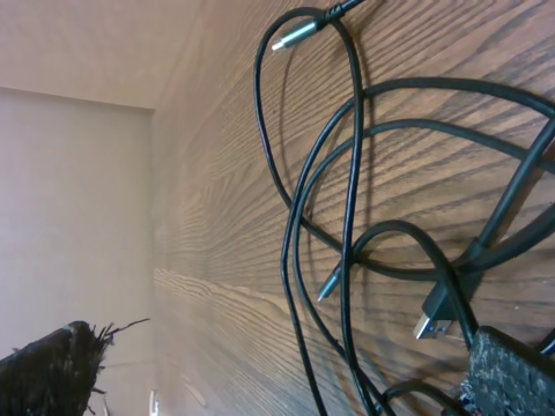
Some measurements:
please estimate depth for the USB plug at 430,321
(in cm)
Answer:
15.4 cm
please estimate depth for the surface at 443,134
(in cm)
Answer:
16.0 cm
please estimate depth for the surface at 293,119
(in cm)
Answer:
28.2 cm
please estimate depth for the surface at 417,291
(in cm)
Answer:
17.3 cm
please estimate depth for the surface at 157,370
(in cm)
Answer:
89.4 cm
